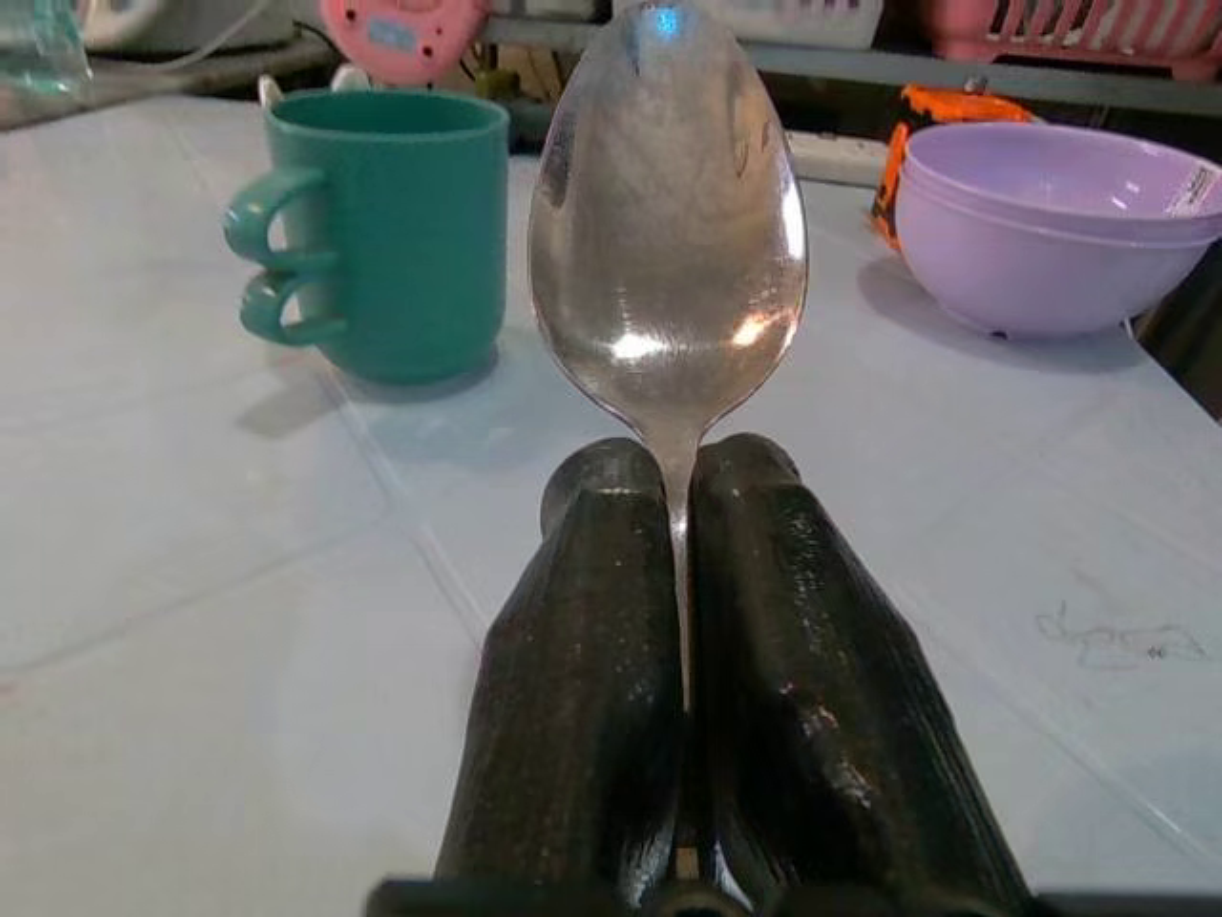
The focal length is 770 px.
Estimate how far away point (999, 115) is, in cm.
43.0
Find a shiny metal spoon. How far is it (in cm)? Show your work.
Pixel: (669, 228)
Endpoints: (556, 355), (781, 355)
Span in pixels = 781 - 556 = 225 px
Actual span ≈ 3.4 cm
Depth = focal length × actual span / span in pixels = 770 × 3.4 / 225 = 11.6 cm
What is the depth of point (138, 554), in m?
0.207
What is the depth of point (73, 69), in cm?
63.1
